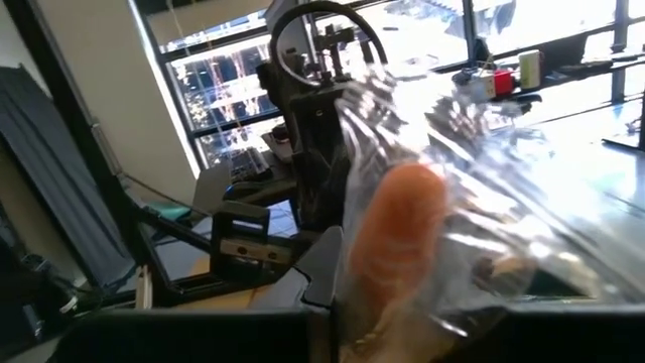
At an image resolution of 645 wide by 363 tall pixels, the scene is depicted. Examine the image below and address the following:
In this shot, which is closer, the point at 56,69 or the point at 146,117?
the point at 56,69

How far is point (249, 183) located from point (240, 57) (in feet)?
8.83

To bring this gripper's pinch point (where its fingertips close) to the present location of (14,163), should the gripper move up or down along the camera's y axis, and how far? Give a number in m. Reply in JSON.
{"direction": "up", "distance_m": 0.132}

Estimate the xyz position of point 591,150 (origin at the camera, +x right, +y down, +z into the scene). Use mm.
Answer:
(2132, -250, 2622)

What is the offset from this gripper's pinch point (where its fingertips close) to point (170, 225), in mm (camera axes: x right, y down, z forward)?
(-314, 66, 515)

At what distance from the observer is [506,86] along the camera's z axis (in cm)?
208.4

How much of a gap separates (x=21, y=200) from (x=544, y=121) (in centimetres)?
467.4

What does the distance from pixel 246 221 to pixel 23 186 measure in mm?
2712

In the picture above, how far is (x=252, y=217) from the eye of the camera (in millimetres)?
228

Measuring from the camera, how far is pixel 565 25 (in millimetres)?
3373

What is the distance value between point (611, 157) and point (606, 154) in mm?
83

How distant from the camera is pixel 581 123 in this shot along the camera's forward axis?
3191 mm

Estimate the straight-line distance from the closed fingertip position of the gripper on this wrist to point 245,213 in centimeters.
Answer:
13.8

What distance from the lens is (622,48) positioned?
2444 millimetres

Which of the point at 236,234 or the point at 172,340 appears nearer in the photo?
the point at 172,340

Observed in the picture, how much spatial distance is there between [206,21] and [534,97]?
10.283 ft

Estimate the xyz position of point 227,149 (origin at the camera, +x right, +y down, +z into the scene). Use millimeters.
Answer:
(-1120, -351, 3598)

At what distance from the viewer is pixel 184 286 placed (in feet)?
2.33

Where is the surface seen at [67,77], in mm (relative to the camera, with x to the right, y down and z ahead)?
(-427, -170, 526)

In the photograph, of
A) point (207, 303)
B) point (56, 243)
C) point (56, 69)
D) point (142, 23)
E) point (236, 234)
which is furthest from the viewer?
point (142, 23)

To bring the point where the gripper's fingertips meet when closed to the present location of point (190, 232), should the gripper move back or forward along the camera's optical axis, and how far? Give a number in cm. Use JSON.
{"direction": "forward", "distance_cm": 52.3}

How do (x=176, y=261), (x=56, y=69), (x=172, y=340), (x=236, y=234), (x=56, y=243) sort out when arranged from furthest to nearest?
1. (x=56, y=243)
2. (x=176, y=261)
3. (x=56, y=69)
4. (x=236, y=234)
5. (x=172, y=340)

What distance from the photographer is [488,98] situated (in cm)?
209.1

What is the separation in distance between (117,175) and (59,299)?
1.104 ft

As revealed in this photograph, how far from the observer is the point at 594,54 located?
232.9 centimetres

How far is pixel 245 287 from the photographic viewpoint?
0.67 m
